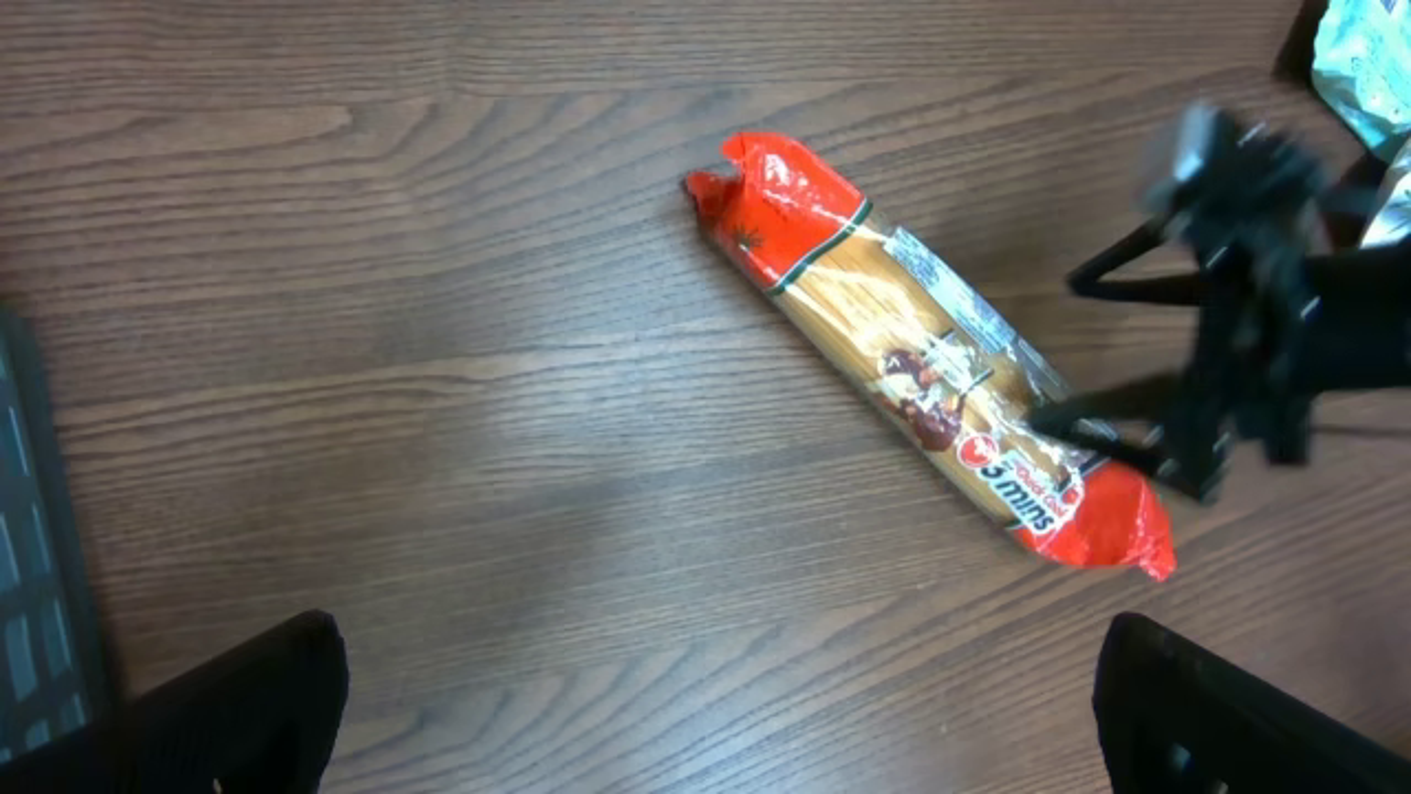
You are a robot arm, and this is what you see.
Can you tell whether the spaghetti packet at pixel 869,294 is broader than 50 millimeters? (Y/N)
Y
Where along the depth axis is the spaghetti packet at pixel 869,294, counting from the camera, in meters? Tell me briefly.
The estimated depth of the spaghetti packet at pixel 869,294 from the camera is 0.348 meters.
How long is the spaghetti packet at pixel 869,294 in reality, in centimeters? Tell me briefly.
The real-world length of the spaghetti packet at pixel 869,294 comes to approximately 33.1 centimeters.
